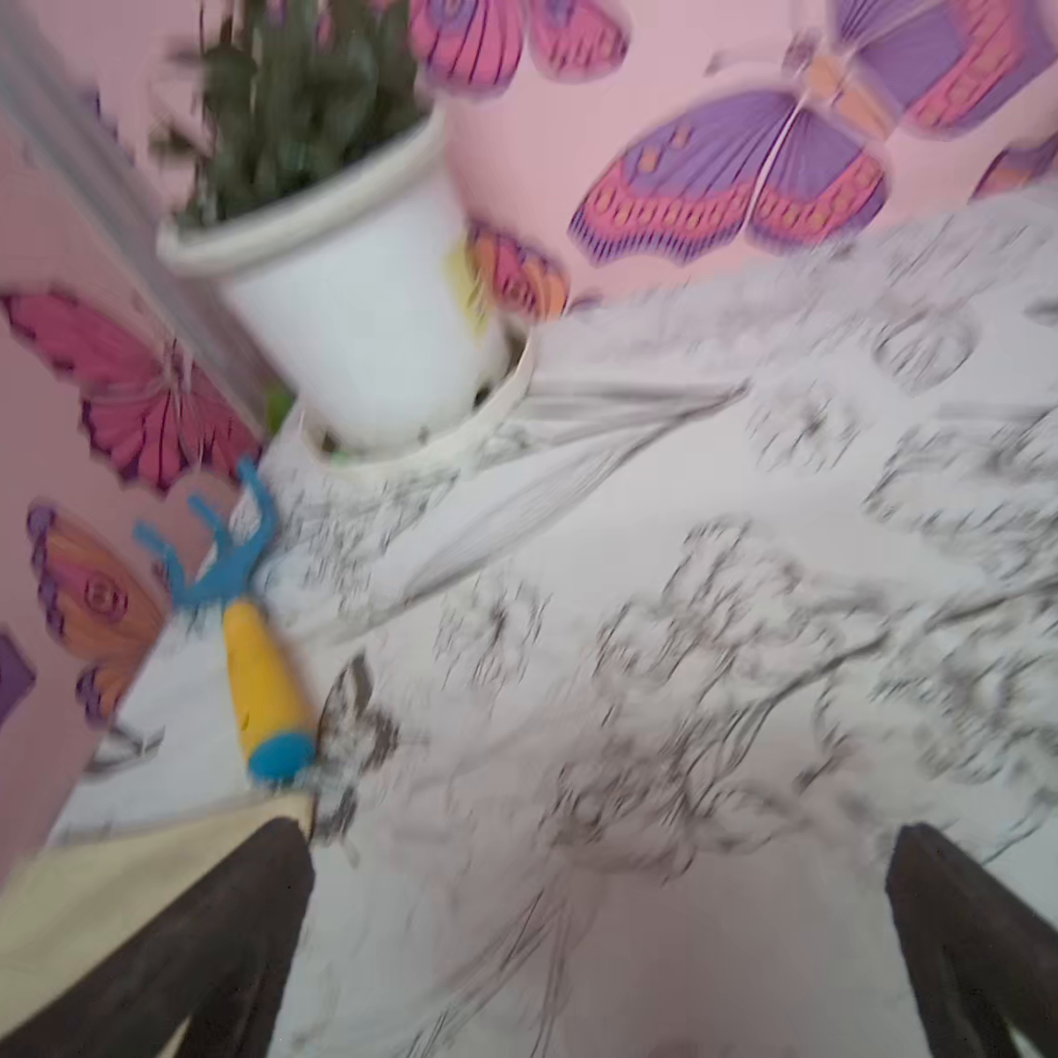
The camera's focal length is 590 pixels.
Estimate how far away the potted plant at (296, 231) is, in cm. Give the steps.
True span ≈ 14.2 cm
Opposite edges: (171, 268), (453, 186)
Span in pixels = √((453 − 171)² + (268 − 186)²) = 294 px
Depth = focal length × true span / span in pixels = 590 × 14.2 / 294 = 28.5 cm
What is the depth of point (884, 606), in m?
0.219
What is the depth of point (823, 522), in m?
0.252
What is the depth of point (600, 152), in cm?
39.6
